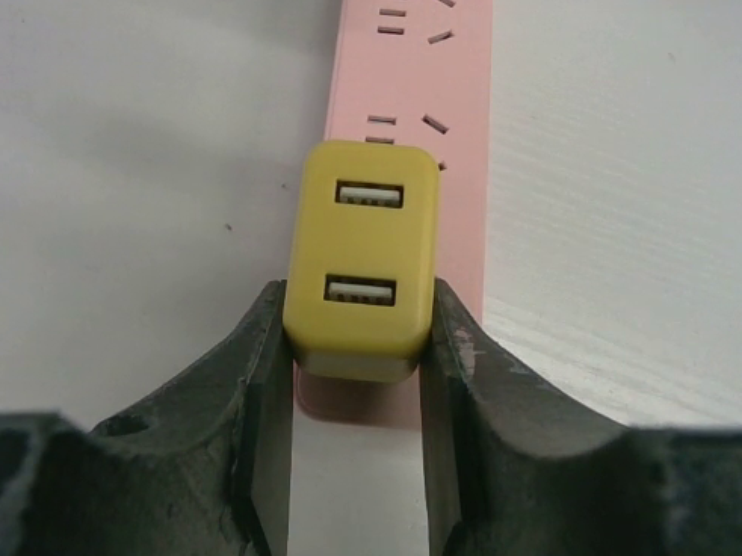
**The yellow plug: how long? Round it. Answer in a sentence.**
My estimate is 4 centimetres.

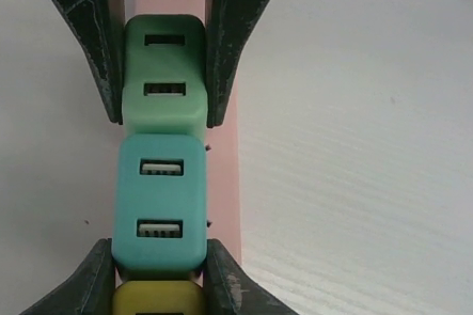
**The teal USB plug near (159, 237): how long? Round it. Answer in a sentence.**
My estimate is 4 centimetres.

